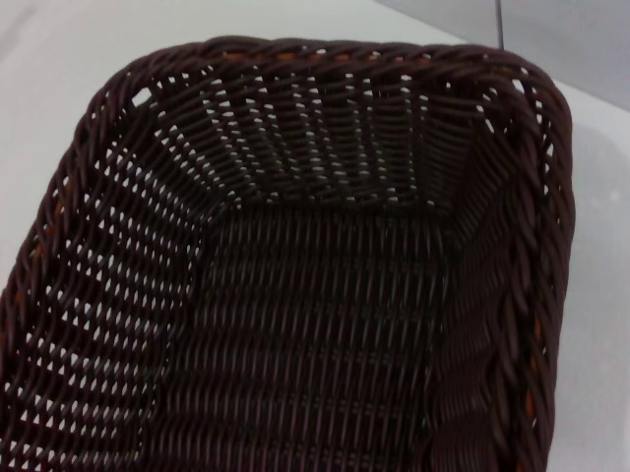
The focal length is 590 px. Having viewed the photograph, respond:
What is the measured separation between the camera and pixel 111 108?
10.57 inches

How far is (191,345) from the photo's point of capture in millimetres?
307

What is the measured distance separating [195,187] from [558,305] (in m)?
0.20

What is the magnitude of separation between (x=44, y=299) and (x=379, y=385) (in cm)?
14.7

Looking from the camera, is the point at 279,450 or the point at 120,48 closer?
the point at 279,450

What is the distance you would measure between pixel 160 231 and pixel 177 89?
0.242 feet

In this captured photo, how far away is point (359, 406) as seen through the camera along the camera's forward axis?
10.56 inches

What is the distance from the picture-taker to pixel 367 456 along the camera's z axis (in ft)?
0.85

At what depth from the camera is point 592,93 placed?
0.994ft

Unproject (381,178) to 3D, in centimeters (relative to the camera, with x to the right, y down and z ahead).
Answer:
(2.9, -2.9, 29.0)

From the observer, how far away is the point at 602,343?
253 mm

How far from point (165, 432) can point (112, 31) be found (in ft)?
0.98

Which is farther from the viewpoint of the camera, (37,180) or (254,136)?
(37,180)

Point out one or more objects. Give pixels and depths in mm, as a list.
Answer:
- basket (315, 325): 291 mm

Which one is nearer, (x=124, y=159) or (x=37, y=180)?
(x=124, y=159)

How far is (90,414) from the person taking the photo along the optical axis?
10.51 inches

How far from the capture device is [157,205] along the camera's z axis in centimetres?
30.1

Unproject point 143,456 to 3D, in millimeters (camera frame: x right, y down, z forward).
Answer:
(-85, 105, 287)
